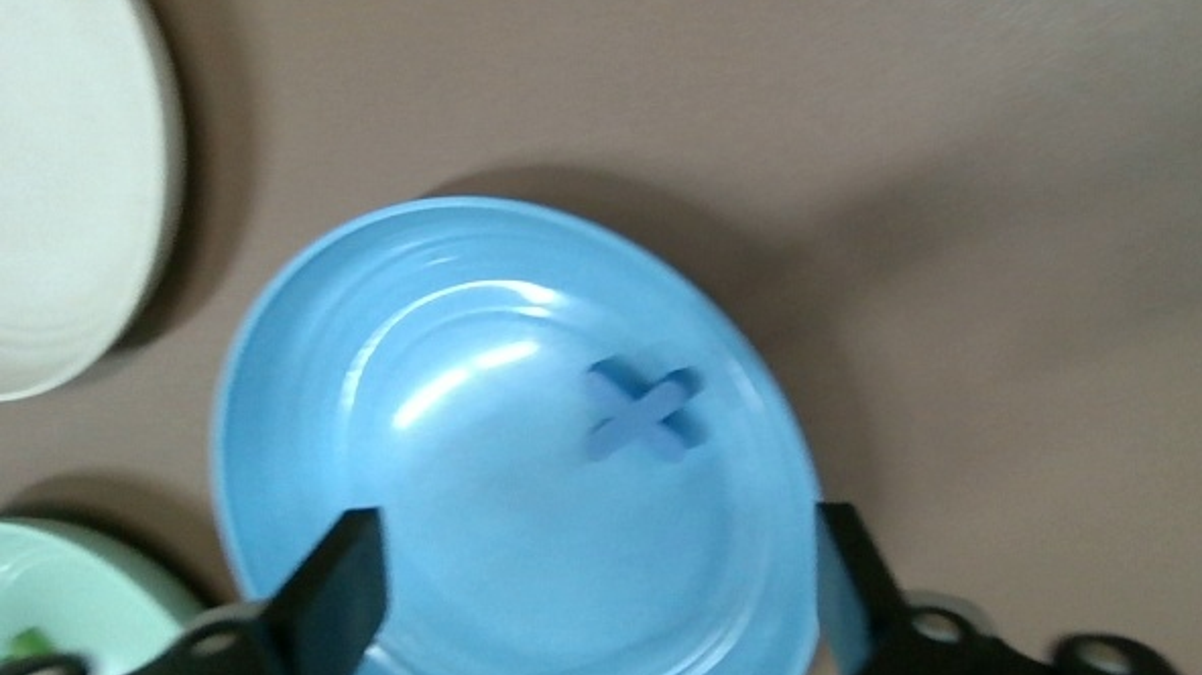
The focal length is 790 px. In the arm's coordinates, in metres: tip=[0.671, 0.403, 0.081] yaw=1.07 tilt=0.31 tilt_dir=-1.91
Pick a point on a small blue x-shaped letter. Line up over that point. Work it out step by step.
Small blue x-shaped letter: pixel (645, 407)
Going straight down, the gripper lands at: (685, 404)
Error right in the image ≈ -0.012 m
Error up in the image ≈ -0.002 m
Image right, in the arm's axes = (cos(yaw), sin(yaw)) = (cos(1.07), sin(1.07)) = (0.480, 0.877)
Image up, in the arm's axes = (-sin(yaw), cos(yaw)) = (-0.877, 0.480)
Move = error right × image right + error up × image up = -0.012 × (0.480, 0.877) + (-0.002) × (-0.877, 0.480) = (-0.004, -0.011) m
Target = tip + move = (0.671, 0.403) + (-0.004, -0.011) = (0.667, 0.392) m
Length of the move = √((-0.004)² + (-0.011)²) = 0.012 m
Lined up before the move (within 0.02 m)? 0.012 < 0.02, so yes
